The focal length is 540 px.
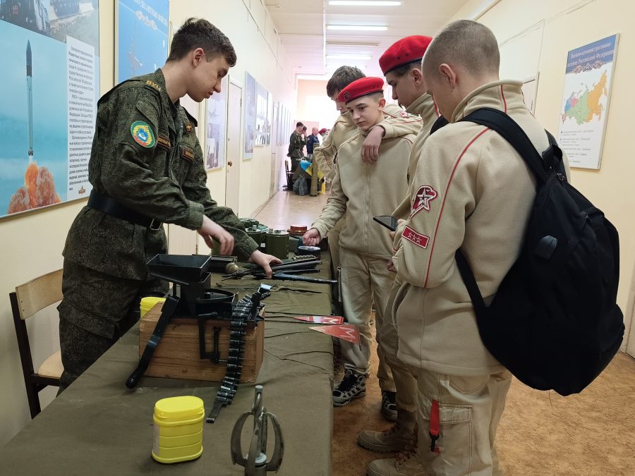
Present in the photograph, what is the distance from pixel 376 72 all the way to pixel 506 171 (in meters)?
14.3

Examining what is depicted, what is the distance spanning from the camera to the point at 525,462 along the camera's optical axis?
7.52ft

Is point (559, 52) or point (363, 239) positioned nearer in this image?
point (363, 239)

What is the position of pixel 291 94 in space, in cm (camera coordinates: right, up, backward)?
(-78, 431, -1611)

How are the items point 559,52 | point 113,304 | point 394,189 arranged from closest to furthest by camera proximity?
1. point 113,304
2. point 394,189
3. point 559,52

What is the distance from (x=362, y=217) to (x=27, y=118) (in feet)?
4.58

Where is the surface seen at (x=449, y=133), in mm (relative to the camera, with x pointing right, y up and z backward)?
(313, 248, -1309)

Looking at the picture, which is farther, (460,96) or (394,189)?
(394,189)

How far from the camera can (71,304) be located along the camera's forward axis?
60.8 inches

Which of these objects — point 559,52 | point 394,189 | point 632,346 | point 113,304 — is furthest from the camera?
point 559,52

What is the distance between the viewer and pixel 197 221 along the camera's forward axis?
1490 mm

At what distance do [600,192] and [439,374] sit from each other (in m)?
3.19

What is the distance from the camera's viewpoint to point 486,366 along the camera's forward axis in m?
1.38

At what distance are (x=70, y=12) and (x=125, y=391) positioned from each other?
1.70 m

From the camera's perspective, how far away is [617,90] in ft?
12.6

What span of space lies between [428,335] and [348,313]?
1.14 m

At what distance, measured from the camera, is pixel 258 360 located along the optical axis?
121 cm

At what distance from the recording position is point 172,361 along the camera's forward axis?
1.17 meters

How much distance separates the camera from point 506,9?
246 inches

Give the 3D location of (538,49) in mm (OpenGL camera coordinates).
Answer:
(2053, 1764, -5200)

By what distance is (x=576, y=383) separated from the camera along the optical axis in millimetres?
1314

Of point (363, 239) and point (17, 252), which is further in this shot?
point (363, 239)

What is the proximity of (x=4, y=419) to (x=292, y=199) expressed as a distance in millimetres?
9661
